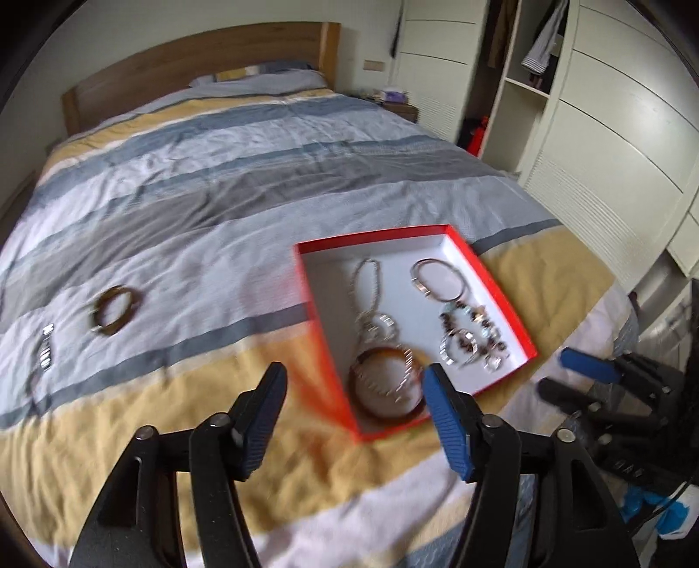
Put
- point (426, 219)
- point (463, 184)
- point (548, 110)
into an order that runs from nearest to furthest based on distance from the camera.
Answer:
point (426, 219) < point (463, 184) < point (548, 110)

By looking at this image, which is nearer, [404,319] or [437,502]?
[437,502]

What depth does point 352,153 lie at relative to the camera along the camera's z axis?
554mm

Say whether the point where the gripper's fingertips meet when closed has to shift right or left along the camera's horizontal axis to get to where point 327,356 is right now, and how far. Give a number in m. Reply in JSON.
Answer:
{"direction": "left", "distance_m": 0.022}

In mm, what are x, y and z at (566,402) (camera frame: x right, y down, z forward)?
(138, 68, 126)

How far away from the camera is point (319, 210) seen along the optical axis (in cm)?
38.4

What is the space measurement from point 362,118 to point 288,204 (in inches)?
25.34

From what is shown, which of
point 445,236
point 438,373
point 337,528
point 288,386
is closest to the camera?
point 438,373

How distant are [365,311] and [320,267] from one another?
0.077m

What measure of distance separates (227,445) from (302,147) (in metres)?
0.643

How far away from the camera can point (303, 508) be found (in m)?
0.162

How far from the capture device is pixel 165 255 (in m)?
0.305

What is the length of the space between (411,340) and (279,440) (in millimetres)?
161

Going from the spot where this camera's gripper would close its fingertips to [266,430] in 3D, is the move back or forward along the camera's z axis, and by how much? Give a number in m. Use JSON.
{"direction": "back", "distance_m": 0.047}

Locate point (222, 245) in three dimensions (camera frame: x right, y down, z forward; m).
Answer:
(-0.179, -0.071, 0.327)

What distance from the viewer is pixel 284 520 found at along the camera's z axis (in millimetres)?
153

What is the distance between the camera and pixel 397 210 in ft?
1.312

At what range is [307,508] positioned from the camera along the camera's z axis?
16.3 cm

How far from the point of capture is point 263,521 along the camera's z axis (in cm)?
14.7

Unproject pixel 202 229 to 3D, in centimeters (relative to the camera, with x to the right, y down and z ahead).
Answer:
(-22.6, -10.1, 34.4)

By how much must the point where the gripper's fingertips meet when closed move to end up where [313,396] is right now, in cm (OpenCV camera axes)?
(-3.6, 5.0, 9.0)

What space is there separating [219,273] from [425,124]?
1798 millimetres

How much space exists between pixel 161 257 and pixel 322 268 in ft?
0.760

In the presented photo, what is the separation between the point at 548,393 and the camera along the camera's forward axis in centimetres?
14.1

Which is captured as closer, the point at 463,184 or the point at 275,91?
the point at 463,184

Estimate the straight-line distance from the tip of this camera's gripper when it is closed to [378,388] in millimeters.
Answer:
115

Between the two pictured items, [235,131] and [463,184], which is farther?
[235,131]
